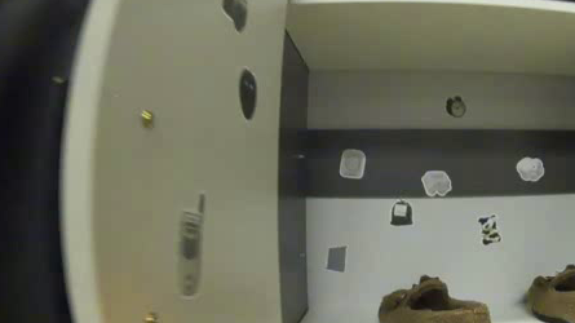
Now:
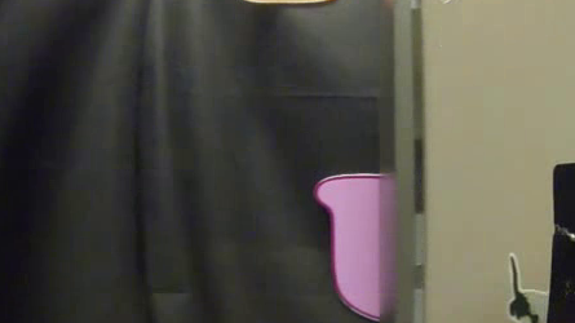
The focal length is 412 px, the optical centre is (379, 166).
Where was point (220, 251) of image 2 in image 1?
hidden
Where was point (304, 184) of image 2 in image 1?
hidden
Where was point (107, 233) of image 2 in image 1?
hidden
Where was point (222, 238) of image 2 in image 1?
hidden
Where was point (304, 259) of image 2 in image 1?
hidden
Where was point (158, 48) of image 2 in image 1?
hidden
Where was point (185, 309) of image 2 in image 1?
hidden
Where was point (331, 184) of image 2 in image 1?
hidden
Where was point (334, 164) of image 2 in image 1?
hidden
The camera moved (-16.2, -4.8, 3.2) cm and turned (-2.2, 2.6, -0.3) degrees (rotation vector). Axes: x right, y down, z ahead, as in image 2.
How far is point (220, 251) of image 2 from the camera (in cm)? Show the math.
Match in image 1: hidden, so can't triangulate
Estimated depth ≈ 64.2 cm
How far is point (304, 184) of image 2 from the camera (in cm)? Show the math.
Match in image 1: hidden, so can't triangulate
Estimated depth ≈ 65.6 cm
